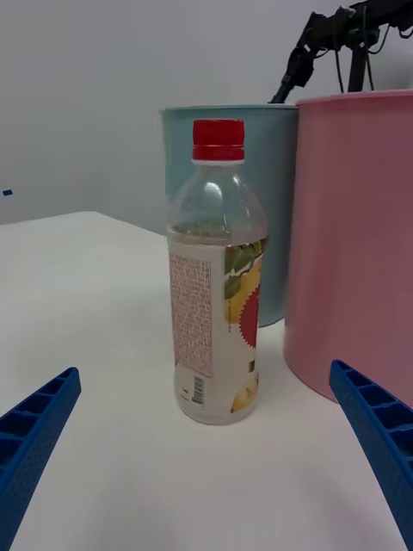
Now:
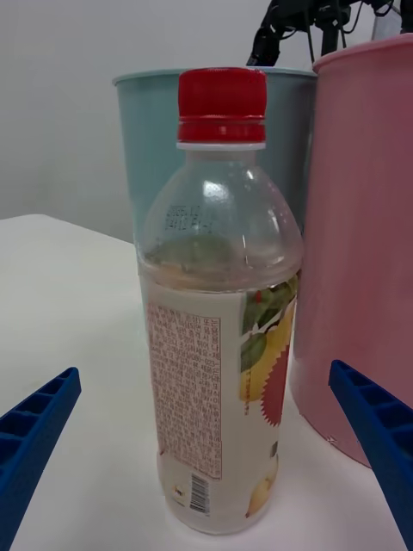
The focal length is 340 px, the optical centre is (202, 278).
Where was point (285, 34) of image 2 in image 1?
[319, 52]
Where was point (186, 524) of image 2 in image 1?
[190, 417]
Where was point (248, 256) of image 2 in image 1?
[228, 226]
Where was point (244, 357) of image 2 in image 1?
[226, 291]
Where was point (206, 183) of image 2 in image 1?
[206, 184]
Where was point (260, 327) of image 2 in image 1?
[236, 272]
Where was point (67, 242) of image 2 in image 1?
[116, 234]
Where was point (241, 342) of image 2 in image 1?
[224, 279]
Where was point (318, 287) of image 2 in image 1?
[297, 262]
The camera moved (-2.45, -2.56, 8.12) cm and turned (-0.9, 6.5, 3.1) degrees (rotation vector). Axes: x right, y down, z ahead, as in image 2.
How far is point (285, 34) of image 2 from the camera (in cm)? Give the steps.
In image 1: (319, 52)
Lens distortion: too large to triangulate
Depth by eye ≈ 77.4 cm
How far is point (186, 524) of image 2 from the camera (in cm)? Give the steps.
In image 1: (190, 417)
Lens distortion: too large to triangulate
Depth by eye ≈ 17.4 cm
